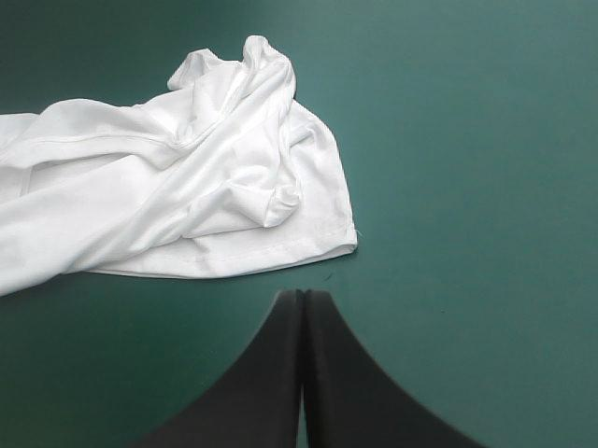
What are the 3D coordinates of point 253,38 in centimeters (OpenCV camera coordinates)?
(-4.8, -17.7, 50.1)

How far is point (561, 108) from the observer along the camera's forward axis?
41.8 centimetres

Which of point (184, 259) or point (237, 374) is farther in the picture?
point (184, 259)

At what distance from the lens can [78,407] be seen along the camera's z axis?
1.101 ft

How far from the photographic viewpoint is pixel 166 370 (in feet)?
1.122

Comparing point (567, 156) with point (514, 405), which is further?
point (567, 156)

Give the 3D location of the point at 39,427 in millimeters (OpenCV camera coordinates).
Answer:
(-184, 160, 331)

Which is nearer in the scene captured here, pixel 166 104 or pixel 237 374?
pixel 237 374

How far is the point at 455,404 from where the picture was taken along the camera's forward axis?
1.014ft

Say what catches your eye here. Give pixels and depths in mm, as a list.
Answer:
- T-shirt (187, 197): 397 mm

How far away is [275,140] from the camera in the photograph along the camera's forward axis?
41.7 centimetres

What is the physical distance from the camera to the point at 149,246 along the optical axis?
1.270 feet

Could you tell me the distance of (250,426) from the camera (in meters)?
0.063

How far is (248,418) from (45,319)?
0.370 meters

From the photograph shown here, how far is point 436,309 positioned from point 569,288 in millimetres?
96

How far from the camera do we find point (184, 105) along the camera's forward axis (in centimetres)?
45.9

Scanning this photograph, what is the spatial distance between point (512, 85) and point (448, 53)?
2.76 inches

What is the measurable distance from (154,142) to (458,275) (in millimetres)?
290
